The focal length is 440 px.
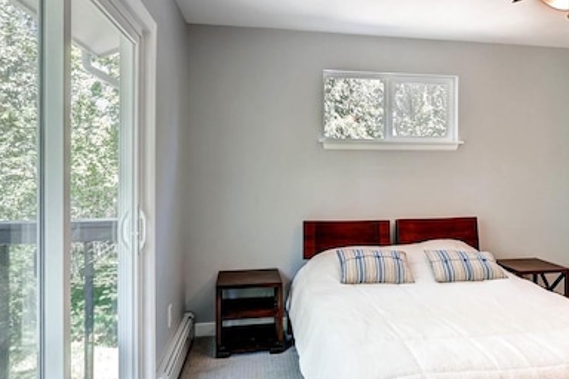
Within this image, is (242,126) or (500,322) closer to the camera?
(500,322)

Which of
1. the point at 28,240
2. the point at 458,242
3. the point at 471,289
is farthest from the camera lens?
the point at 458,242

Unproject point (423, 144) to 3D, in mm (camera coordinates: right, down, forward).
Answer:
(1195, -388, 3627)

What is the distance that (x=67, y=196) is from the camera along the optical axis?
1495 mm

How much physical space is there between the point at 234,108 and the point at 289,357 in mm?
1925

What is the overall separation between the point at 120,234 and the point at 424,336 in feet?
4.96

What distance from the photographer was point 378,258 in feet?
10.1

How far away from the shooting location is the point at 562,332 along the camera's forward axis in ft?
6.18

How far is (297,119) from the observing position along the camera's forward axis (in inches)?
143

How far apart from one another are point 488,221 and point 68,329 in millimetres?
3340

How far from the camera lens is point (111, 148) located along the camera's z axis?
2.15m

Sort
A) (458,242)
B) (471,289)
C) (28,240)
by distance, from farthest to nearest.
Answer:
(458,242)
(471,289)
(28,240)

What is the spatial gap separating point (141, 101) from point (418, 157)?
231 centimetres

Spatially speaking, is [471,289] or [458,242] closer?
[471,289]

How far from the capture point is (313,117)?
363cm

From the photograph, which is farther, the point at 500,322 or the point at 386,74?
the point at 386,74

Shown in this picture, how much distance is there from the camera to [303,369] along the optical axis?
2364 millimetres

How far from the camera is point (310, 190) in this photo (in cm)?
364

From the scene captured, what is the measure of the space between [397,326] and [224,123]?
85.2 inches

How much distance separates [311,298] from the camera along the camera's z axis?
2.75 metres

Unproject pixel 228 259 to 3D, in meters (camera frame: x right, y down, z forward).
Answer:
(-0.42, 0.56, 3.64)

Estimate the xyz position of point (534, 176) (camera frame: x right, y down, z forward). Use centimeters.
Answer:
(230, -11, 375)

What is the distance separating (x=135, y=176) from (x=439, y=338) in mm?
1663
